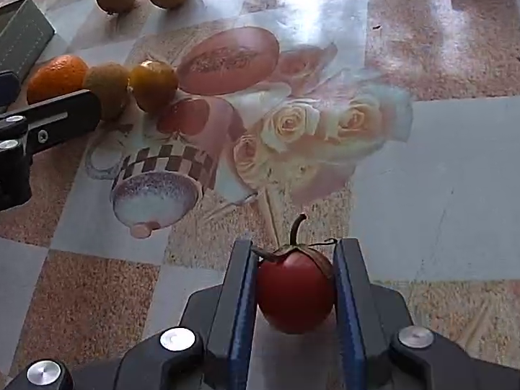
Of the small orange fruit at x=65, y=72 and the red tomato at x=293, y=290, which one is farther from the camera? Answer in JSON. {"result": "small orange fruit"}
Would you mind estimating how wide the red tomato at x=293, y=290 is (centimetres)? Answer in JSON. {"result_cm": 2.3}
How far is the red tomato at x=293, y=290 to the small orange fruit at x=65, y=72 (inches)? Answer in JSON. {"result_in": 6.3}
